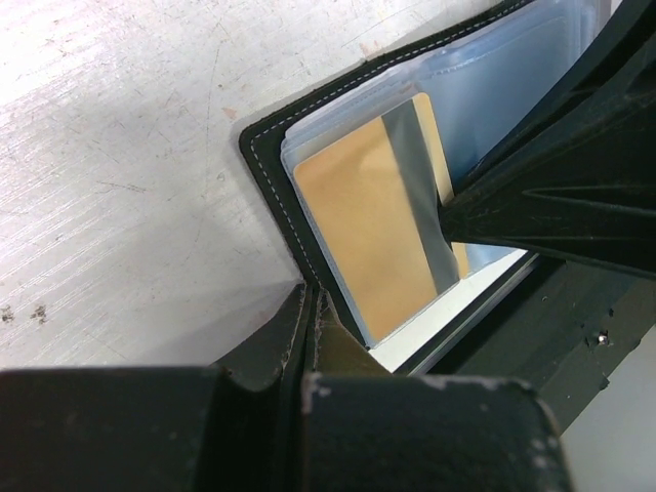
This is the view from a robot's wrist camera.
From where the picture was taken, the spot at pixel (87,358) is about 12.1 cm away.
Relative to the camera, the spot at pixel (275,305) sits at a depth of 14.8 cm.
Straight-line distance, the spot at pixel (275,305) to the spot at pixel (46,64): 9.7 cm.
Seen from the camera, the spot at pixel (578,199) lies at a depth of 12.4 cm.
Along the camera's viewing axis, the spot at pixel (46,64) is 9.8 cm out.
The distance of the spot at pixel (87,358) from the spot at pixel (501,289) is about 19.5 cm.
Of the spot at pixel (607,339) and the spot at pixel (501,289), the one sitting further away is the spot at pixel (607,339).
A string stretched from the spot at pixel (391,121) to the spot at pixel (578,199) would measure 6.5 cm.
